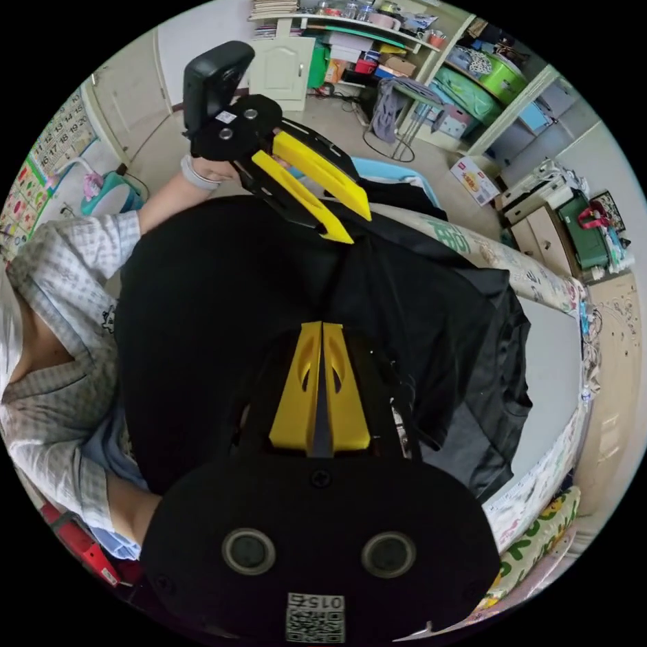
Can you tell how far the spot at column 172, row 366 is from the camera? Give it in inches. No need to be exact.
7 in.

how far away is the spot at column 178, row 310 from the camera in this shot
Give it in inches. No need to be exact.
7 in.

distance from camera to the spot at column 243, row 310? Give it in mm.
193 mm.

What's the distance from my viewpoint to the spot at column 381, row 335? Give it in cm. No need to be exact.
21 cm.

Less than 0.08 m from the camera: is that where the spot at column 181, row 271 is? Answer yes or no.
No.

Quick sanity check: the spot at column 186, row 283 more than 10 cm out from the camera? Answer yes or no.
Yes.

